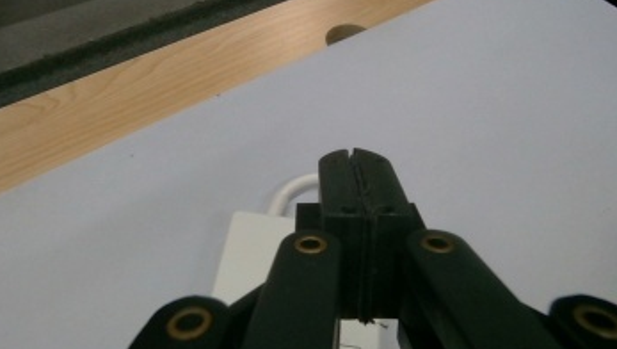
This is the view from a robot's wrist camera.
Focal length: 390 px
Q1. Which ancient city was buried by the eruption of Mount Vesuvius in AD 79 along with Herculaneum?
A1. Pompeii

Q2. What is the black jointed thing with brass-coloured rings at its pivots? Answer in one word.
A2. Gripper

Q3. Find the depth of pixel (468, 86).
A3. 31 centimeters.

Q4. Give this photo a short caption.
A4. A closed black gripper reaches over a white object on a pale surface.

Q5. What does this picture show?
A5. It shows a black robotic gripper with its fingers together above a white object with a white cord, on a pale sheet over a wooden surface.

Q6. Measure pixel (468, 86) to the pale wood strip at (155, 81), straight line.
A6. 26 centimeters.

